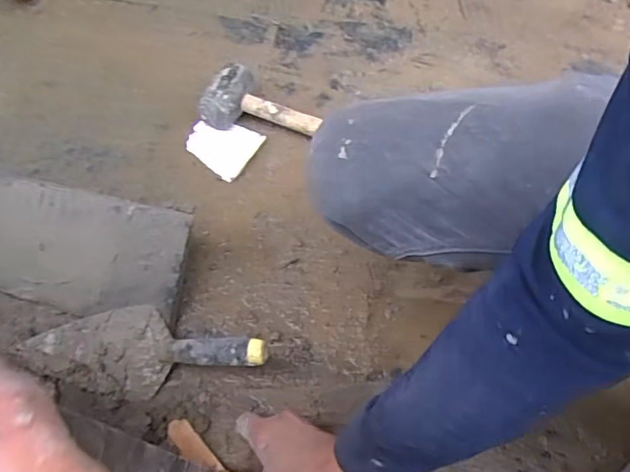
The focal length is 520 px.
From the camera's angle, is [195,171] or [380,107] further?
[195,171]

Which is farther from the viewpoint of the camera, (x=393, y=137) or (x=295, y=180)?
(x=295, y=180)

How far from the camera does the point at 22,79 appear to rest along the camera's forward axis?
0.859 metres

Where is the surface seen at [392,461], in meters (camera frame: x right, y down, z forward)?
(0.061, 0.179, 0.414)

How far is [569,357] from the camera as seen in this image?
1.008 ft

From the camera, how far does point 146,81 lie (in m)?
0.880

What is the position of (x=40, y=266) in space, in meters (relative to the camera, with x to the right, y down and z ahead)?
(-0.348, 0.038, 0.661)

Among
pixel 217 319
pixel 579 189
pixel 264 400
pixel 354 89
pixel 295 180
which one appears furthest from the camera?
pixel 354 89

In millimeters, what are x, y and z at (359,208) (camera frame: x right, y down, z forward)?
(33, -21, 396)

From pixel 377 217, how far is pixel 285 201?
1.233ft

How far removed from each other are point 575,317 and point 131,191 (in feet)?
2.115

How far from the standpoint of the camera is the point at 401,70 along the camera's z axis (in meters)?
0.892

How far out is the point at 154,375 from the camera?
62.6 cm

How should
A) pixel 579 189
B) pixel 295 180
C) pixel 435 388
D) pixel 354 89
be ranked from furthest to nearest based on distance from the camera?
pixel 354 89 → pixel 295 180 → pixel 435 388 → pixel 579 189

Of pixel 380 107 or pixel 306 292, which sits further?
pixel 306 292

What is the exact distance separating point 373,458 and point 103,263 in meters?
0.413

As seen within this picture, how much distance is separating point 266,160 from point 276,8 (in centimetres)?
35.4

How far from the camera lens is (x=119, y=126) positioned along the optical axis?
0.824 metres

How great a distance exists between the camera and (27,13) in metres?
0.953

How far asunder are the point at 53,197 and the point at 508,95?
0.542 m

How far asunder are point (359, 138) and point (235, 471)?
0.410 metres

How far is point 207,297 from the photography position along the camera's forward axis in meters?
0.690

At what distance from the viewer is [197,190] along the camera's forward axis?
769mm
